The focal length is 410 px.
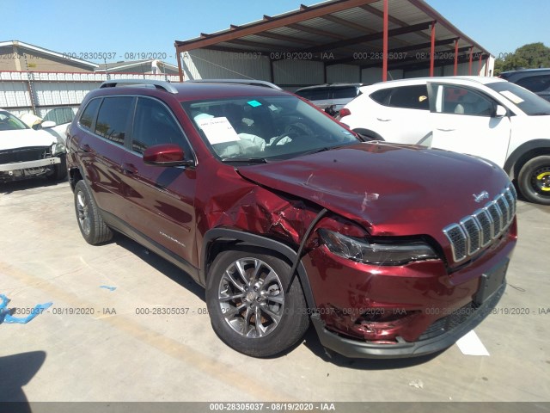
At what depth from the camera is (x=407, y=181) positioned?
2.39 m

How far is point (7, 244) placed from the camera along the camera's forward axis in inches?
206

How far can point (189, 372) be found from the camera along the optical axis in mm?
2686

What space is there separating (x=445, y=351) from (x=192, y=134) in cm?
237

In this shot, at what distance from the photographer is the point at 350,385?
8.19 ft

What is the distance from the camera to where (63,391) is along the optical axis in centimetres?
256

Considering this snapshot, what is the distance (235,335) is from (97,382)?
3.05 ft

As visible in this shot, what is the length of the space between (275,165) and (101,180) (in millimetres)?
2441

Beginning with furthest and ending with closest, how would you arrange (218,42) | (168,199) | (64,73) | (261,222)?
(64,73)
(218,42)
(168,199)
(261,222)

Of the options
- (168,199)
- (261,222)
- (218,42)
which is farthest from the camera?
(218,42)

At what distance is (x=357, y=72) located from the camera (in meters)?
31.0

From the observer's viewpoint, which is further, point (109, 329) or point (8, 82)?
point (8, 82)

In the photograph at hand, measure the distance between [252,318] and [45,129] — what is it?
832cm

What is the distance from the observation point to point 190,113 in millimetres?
3188

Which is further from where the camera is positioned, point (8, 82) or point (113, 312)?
point (8, 82)

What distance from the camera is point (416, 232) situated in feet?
6.81

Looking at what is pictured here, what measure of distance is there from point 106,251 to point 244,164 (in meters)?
2.83

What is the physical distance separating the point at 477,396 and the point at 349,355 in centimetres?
82

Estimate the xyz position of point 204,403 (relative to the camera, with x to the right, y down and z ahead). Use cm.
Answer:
(-42, 117, 242)

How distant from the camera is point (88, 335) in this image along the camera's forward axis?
3156mm

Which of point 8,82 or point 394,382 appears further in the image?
point 8,82

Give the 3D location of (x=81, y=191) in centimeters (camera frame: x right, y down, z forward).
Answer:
(-236, -18, 495)

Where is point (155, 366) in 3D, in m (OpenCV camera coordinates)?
(-0.82, 1.08, 2.77)
